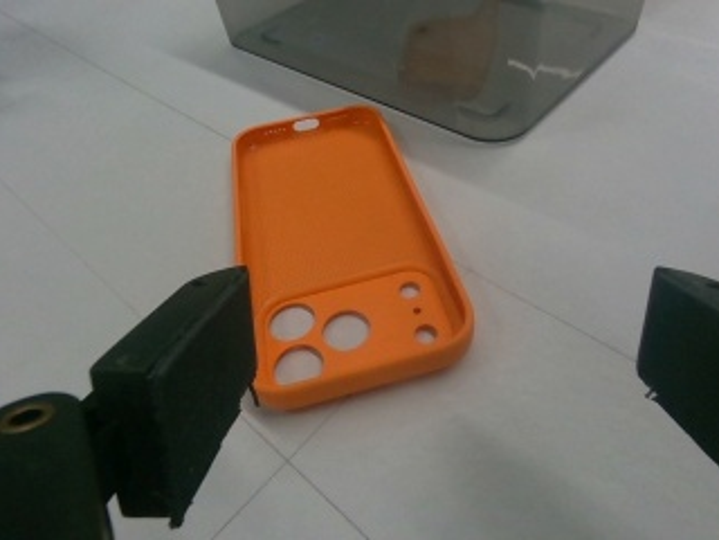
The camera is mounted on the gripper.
[request] Let me know the depth of the box seen at (x=432, y=50). Give it in inches.
[reply] 8.5 inches.
[request] Work out how far the case seen at (x=342, y=253) is from the camera's viewpoint. Give it in inches.
[reply] 7.8 inches.
[request] Report the depth value at the spot at (x=466, y=52). Give it in inches.
[reply] 8.0 inches.
[request] How far away does the spot at (x=578, y=221) sit from the point where this was shot? Give it in inches.
[reply] 7.6 inches.
[request] Distance, the box seen at (x=432, y=50) to the spot at (x=446, y=361)? Give it in inches.
[reply] 5.6 inches.
